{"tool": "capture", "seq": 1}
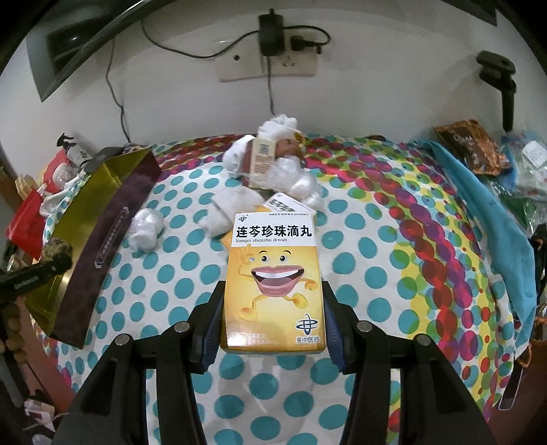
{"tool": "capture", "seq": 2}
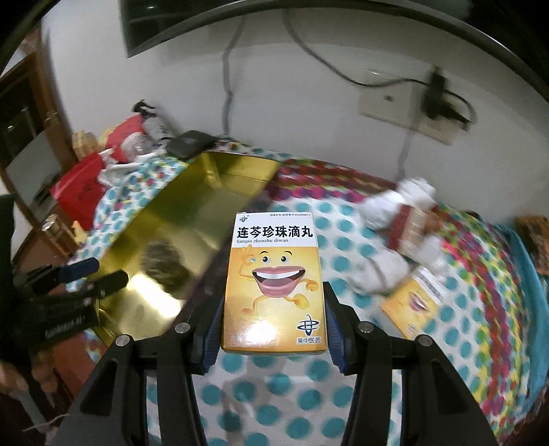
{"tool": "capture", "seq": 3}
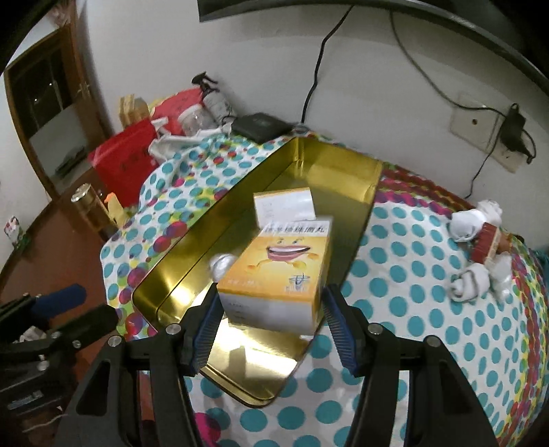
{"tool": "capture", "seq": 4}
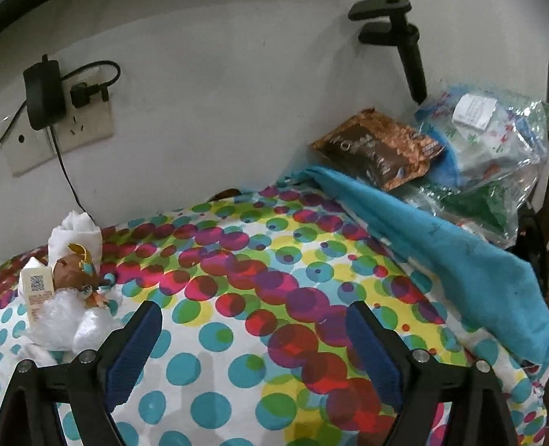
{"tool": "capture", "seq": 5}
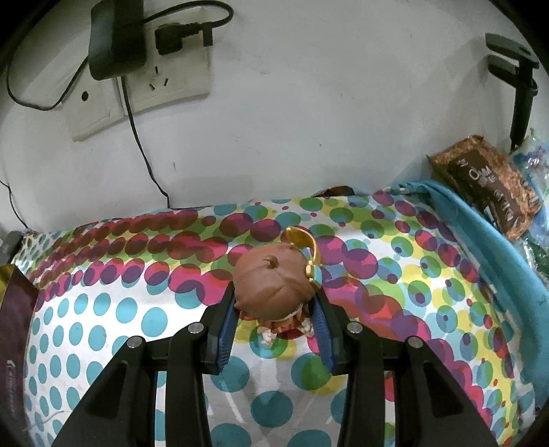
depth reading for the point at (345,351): 63 millimeters
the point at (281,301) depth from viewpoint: 92 millimeters
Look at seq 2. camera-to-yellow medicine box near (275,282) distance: 107 millimeters
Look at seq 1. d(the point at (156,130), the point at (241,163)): 320 millimeters
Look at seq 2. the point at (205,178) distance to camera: 386 millimeters
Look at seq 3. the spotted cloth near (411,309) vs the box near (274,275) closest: the box
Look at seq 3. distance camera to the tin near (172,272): 205 millimeters
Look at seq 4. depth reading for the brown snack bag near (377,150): 262 millimeters
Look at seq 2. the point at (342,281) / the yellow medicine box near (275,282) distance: 162 millimeters
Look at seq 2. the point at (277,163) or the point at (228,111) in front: the point at (277,163)
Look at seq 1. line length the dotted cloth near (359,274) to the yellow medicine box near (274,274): 121 millimeters
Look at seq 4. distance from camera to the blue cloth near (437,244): 163 millimeters
